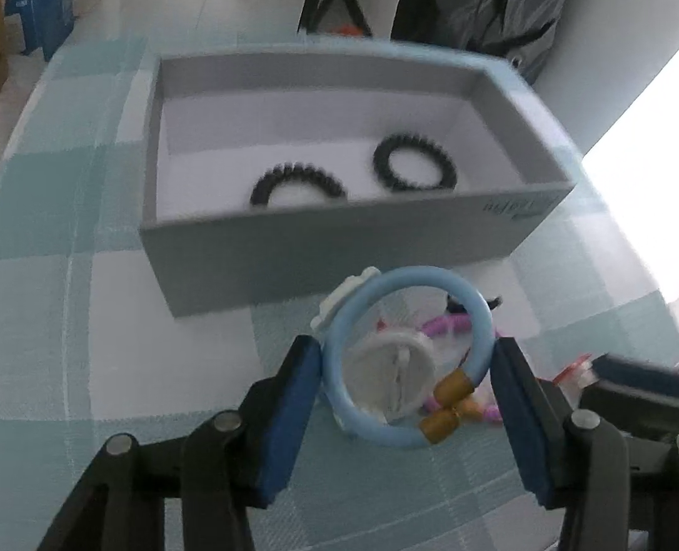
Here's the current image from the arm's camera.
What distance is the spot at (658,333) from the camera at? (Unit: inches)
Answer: It's roughly 8.0 in from the lens.
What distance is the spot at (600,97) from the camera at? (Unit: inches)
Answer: It's roughly 13.7 in from the lens.
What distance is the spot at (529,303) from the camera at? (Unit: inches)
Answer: It's roughly 7.6 in from the lens.
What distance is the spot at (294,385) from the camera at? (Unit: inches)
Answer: It's roughly 3.8 in from the lens.
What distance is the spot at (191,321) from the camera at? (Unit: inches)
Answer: It's roughly 6.0 in from the lens.
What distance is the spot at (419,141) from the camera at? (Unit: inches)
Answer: It's roughly 8.9 in from the lens.
